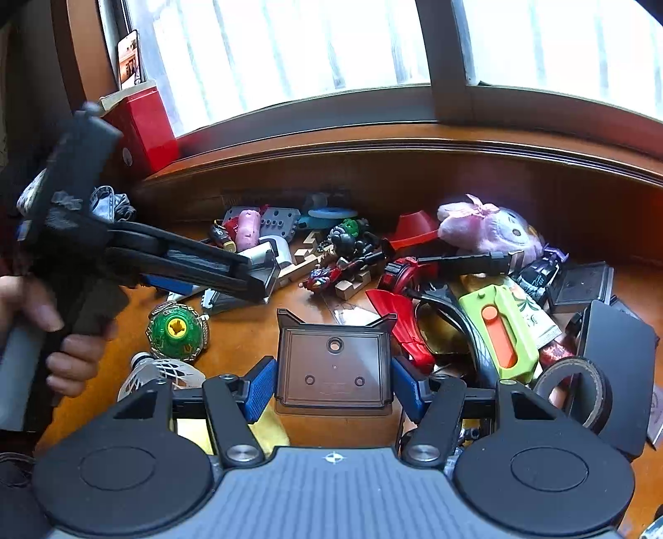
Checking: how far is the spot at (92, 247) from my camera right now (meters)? I'd say 0.126 m.
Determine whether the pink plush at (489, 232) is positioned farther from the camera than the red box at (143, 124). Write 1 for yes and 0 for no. 0
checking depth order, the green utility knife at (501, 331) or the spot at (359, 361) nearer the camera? It's the spot at (359, 361).
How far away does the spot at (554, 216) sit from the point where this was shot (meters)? Roughly 0.238 m from the viewpoint.
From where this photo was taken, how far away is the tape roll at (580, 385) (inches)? It's 5.0 in away.
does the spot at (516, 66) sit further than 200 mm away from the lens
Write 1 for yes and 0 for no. 1
